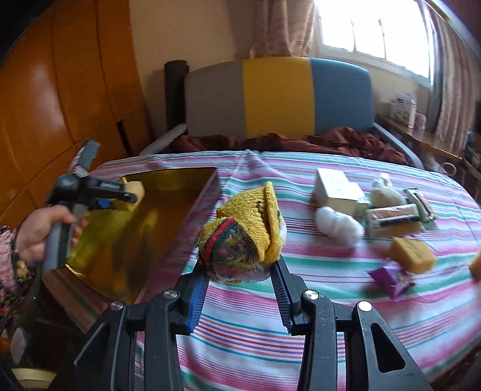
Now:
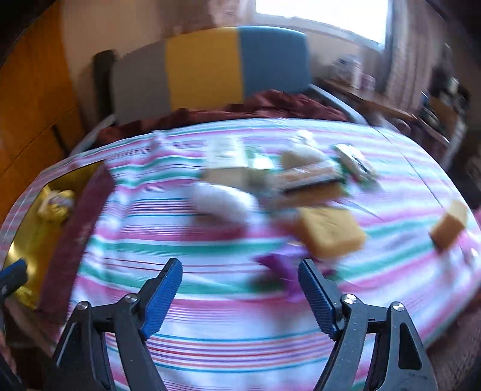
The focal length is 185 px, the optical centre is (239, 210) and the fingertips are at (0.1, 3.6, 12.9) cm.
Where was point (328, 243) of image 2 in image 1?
[417, 262]
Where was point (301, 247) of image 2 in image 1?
[397, 265]
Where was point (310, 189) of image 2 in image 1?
[398, 224]
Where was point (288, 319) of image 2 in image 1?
[390, 318]
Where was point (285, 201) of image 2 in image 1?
[380, 231]
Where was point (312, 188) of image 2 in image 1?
[399, 223]
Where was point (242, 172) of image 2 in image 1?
[353, 204]
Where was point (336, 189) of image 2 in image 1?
[414, 225]
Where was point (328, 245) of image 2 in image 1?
[417, 263]
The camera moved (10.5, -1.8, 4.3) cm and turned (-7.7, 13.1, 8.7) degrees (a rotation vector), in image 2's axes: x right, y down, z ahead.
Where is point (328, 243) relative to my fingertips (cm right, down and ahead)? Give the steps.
Match in image 1: (417, 262)
Lens distortion: too large to triangulate
Depth by eye ~ 13.8 cm
Right of the camera ~ 7.3 cm
Down from the camera ~ 2.7 cm
Offset = (right, down, depth) - fingertips = (7.3, 2.7, 13.8) - (0.1, 3.6, 12.9) = (7.2, -0.9, 0.9) cm
Between the fingers? no
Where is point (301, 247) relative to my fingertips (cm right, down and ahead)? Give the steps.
Match in image 1: (397, 265)
Lens distortion: too large to triangulate
Depth by eye ~ 15.7 cm
Right of the camera ~ 5.6 cm
Down from the camera ~ 3.3 cm
Offset = (right, down, depth) - fingertips = (5.6, 3.3, 15.7) - (0.1, 3.6, 12.9) = (5.5, -0.3, 2.8) cm
Between the fingers? no
